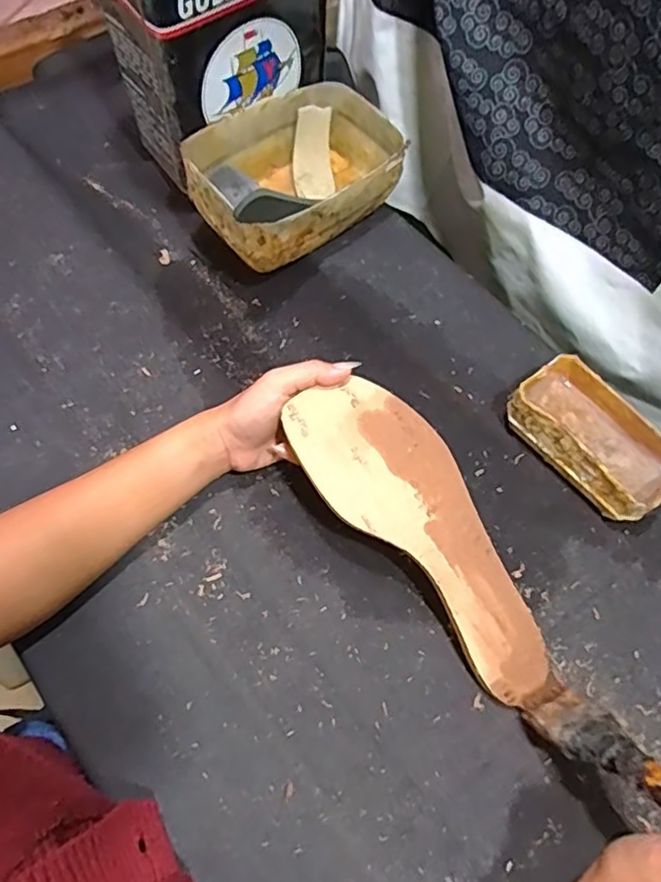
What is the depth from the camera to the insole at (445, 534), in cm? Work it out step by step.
Edge pixels: (300, 394), (555, 688)
Actual span parallel to the image plane ≈ 25.6 cm
Span in the image = sqrt((555 - 300)^2 + (688 - 394)^2) = 389 px
Focal length ≈ 610 px
Depth = focal length * actual span / span in the image = 610 * 25.6 / 389 = 40.1 cm
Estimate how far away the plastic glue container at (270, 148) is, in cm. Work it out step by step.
Edge pixels: (207, 223), (385, 116)
Actual span parallel to the image plane ≈ 18.6 cm
Span in the image = sqrt((385 - 207)^2 + (223 - 116)^2) = 208 px
Depth = focal length * actual span / span in the image = 610 * 18.6 / 208 = 54.5 cm
